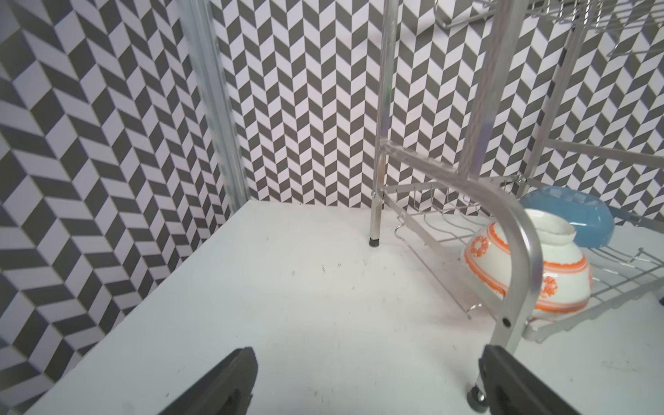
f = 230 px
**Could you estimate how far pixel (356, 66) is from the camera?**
0.391 metres from the camera.

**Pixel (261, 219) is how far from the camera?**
Maybe 0.422 metres.

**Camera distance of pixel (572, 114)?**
0.399 metres, roughly.

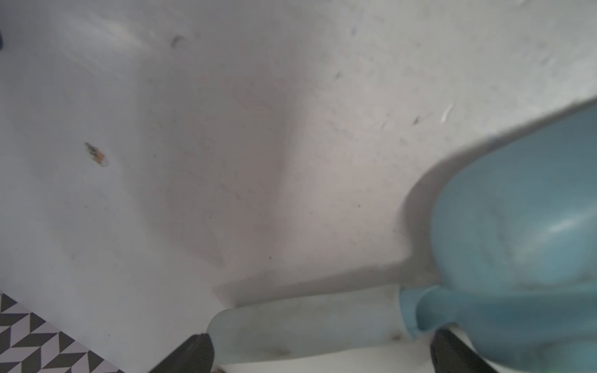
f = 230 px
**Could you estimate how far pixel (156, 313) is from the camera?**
0.175 metres from the camera.

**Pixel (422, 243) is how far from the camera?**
Maybe 0.072 metres.

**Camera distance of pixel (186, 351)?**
0.074 metres, roughly.

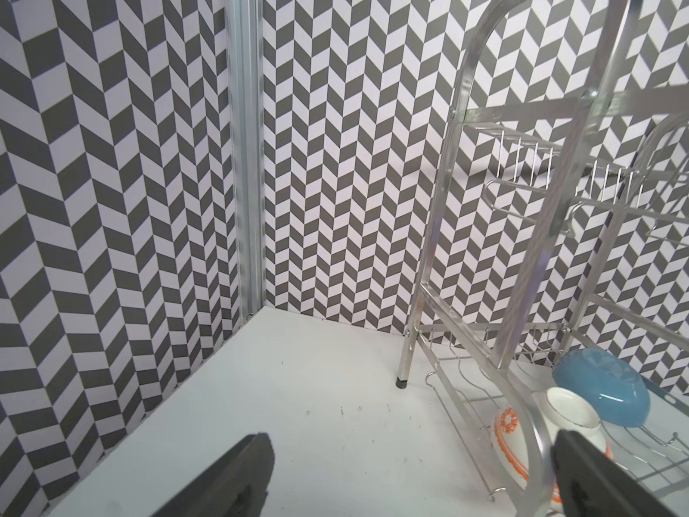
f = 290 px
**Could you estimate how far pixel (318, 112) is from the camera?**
0.458 metres from the camera.

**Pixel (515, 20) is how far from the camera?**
Maybe 0.359 metres.

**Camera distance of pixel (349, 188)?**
0.480 metres, roughly.

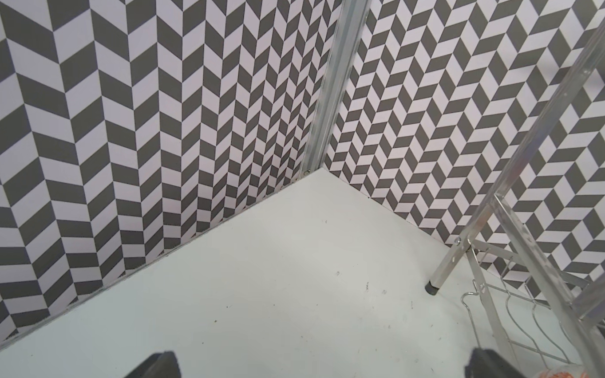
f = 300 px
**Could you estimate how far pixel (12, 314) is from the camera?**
0.265 metres from the camera.

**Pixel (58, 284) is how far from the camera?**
Maybe 0.289 metres.

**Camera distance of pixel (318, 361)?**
0.293 metres, roughly.

